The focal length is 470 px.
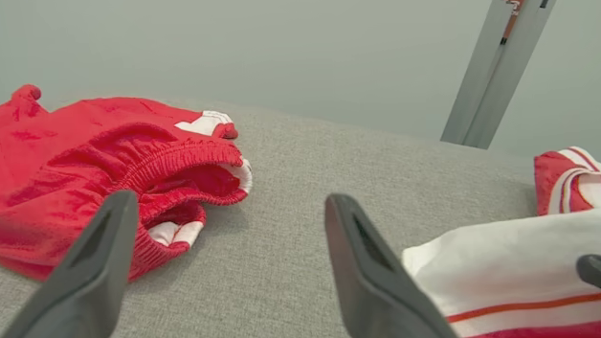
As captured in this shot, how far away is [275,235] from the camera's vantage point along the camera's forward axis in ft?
0.988

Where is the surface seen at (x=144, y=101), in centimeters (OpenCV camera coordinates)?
(-15.1, -6.7, 43.6)

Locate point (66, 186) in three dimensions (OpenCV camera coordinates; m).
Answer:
(-0.128, 0.009, 0.237)

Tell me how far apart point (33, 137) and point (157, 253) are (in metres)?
0.178

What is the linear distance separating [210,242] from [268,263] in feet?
0.126

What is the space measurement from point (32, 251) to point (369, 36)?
0.610 meters

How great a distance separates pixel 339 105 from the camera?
783mm

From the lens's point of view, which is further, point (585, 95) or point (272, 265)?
point (585, 95)

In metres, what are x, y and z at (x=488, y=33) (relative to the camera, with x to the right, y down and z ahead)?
(0.260, -0.192, 0.720)

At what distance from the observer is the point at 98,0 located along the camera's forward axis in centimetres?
71.8

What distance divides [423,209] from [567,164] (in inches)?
4.14

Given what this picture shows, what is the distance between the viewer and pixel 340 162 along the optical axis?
40.0 cm

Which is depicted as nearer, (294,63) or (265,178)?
(265,178)

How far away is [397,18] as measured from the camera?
2.343ft

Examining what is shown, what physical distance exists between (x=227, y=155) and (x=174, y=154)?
32mm

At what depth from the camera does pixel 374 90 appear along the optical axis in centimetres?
76.8

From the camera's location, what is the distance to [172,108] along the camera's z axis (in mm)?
437

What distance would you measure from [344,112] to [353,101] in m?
0.023

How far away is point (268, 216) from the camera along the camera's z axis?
316mm

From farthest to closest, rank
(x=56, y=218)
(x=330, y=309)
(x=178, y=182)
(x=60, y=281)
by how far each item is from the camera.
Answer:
1. (x=178, y=182)
2. (x=330, y=309)
3. (x=56, y=218)
4. (x=60, y=281)

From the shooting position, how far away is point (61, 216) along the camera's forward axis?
0.219 meters

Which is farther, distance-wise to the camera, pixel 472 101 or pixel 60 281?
pixel 472 101

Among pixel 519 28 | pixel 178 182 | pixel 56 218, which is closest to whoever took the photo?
pixel 56 218
